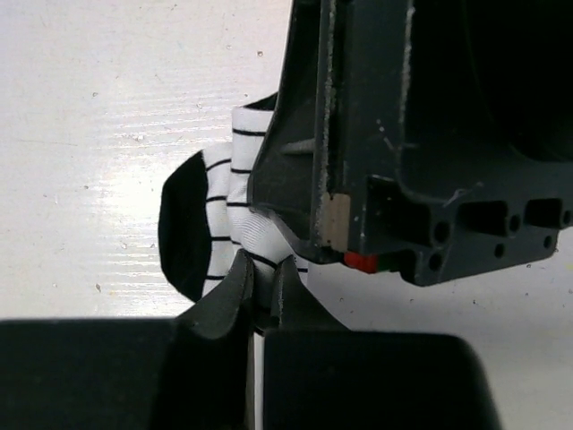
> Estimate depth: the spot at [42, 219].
Estimated at 7.0 in.
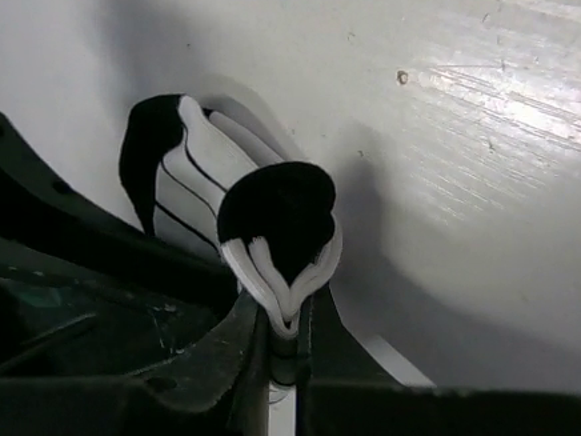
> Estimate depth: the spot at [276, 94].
Estimated at 5.7 in.
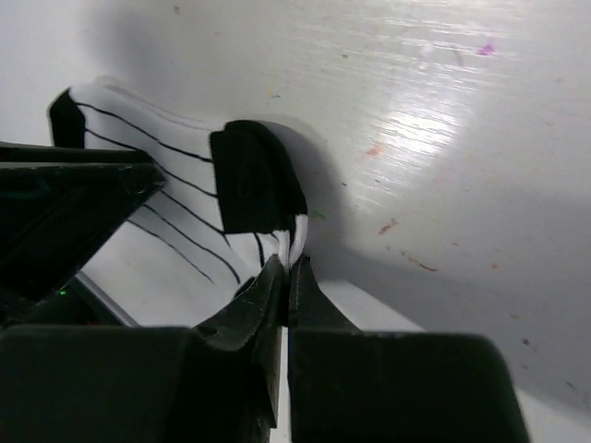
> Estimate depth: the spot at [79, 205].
Estimated at 6.5 in.
